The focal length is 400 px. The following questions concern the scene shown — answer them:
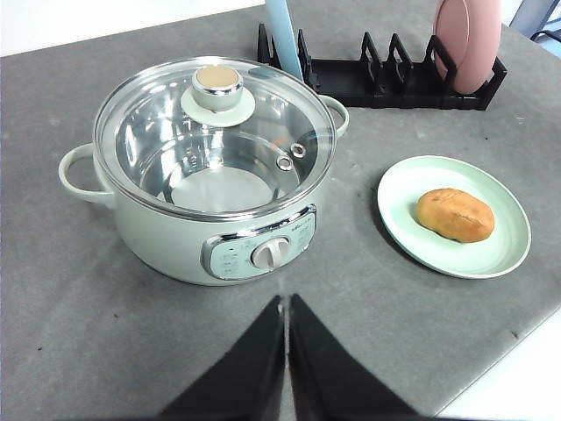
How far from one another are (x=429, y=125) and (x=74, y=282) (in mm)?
577

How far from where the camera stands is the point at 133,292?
17.23 inches

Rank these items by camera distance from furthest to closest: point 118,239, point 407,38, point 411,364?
point 407,38
point 118,239
point 411,364

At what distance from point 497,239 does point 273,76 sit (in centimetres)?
36.0

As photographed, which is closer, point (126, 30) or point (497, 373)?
point (497, 373)

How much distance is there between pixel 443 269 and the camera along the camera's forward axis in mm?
479

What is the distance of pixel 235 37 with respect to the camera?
0.795 meters

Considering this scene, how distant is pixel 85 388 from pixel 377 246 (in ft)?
1.158

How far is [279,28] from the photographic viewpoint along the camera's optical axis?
1.804ft

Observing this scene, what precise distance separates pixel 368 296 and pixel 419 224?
0.137 m

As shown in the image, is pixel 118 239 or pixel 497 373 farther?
pixel 118 239

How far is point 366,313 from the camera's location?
0.451 metres

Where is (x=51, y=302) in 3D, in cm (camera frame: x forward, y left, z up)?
(42.1, 25.3, -9.7)

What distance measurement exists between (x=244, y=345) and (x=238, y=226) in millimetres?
260

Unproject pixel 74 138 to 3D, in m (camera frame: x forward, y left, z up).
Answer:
(0.576, 0.312, 0.103)

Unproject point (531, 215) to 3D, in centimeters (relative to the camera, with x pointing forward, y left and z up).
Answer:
(57.6, -34.5, -0.8)

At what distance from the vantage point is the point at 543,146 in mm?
681

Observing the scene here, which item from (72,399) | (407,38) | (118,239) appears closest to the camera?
(72,399)

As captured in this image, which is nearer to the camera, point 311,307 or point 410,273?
point 311,307

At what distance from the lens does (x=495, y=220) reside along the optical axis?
0.552m

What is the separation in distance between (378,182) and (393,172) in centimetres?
2.7

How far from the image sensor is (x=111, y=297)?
1.415 ft

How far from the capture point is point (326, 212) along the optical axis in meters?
0.538
